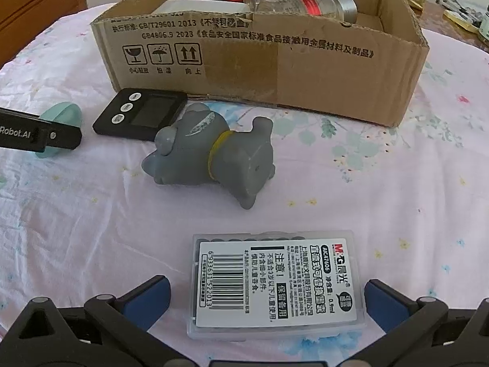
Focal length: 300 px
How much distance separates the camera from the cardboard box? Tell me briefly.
The depth of the cardboard box is 17.4 cm.

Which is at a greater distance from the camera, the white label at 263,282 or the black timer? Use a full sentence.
Of the white label at 263,282 and the black timer, the one farther from the camera is the black timer.

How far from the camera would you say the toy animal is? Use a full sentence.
The toy animal has a depth from the camera of 15.5 cm.

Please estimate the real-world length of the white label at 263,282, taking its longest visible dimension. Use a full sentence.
Lengthwise, the white label at 263,282 comes in at around 7.7 cm.

